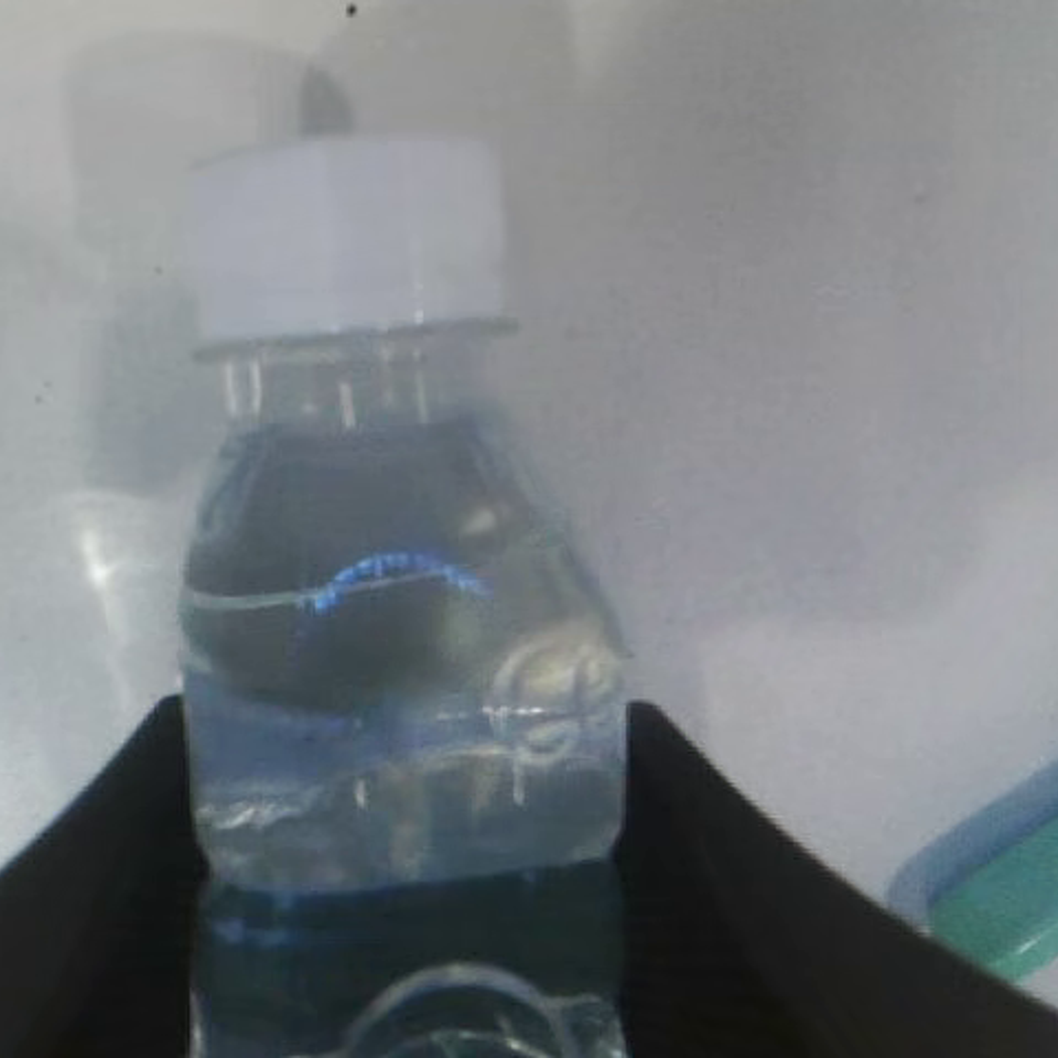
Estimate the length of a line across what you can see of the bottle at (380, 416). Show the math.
True size ≈ 8.8 cm
Endpoints: (357, 140), (420, 882)
Size in pixels = sqrt((420 - 357)^2 + (882 - 140)^2) = 745 px
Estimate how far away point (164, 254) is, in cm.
13.7
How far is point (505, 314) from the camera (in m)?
0.141
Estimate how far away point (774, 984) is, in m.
0.071
